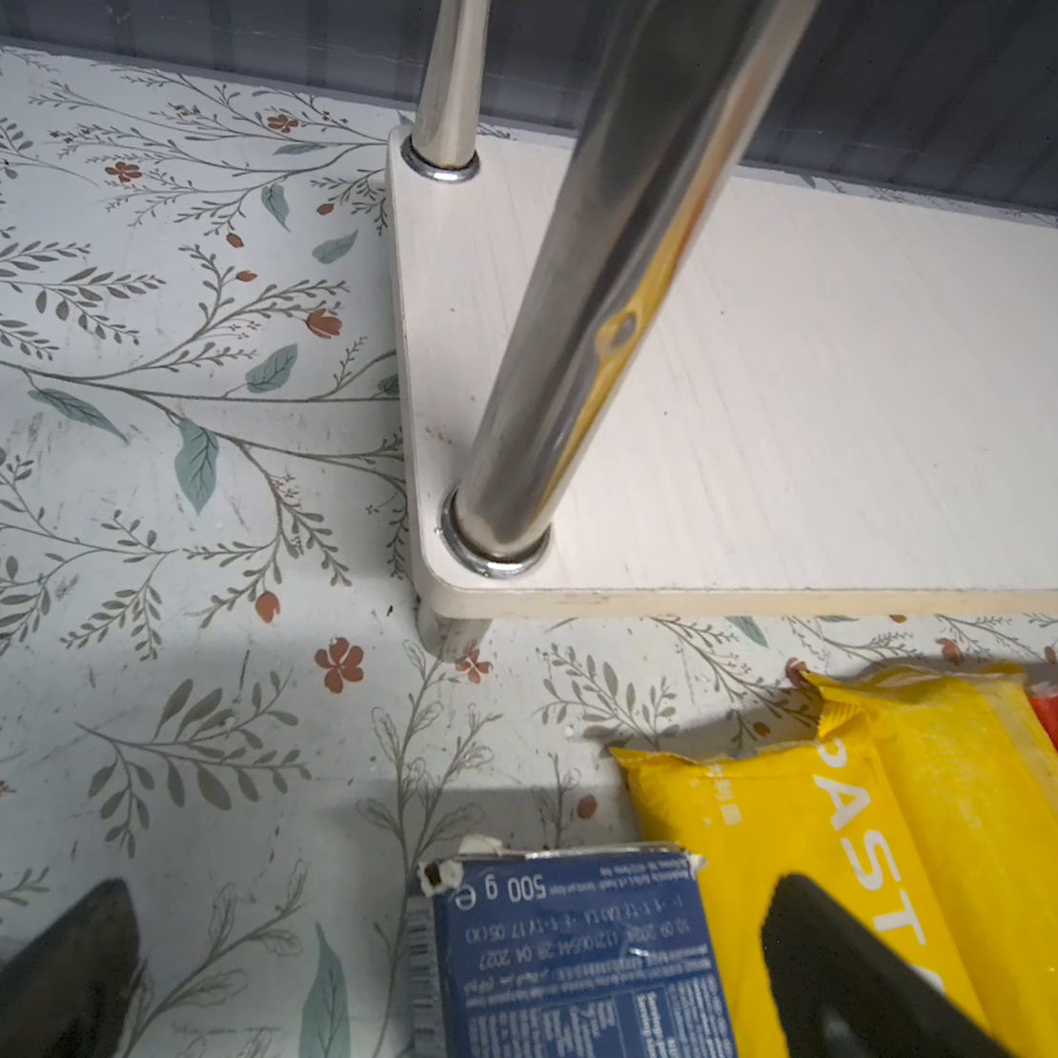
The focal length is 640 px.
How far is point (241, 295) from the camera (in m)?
0.283
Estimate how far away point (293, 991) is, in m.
0.167
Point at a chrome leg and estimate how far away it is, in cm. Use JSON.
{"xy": [694, 75], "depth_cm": 7.7}
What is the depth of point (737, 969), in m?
0.169
